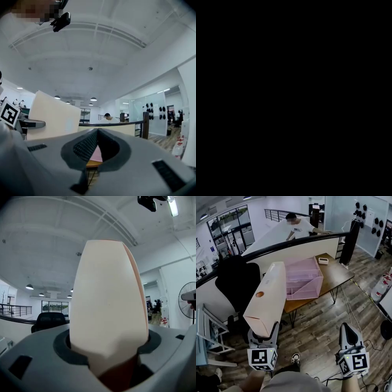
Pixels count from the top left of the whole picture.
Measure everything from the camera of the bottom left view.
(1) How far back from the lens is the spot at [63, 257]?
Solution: 2.64 m
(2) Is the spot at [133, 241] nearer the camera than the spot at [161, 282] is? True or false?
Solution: true
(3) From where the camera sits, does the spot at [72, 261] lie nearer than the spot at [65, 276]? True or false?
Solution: true
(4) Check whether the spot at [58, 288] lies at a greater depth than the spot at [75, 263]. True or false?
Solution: true
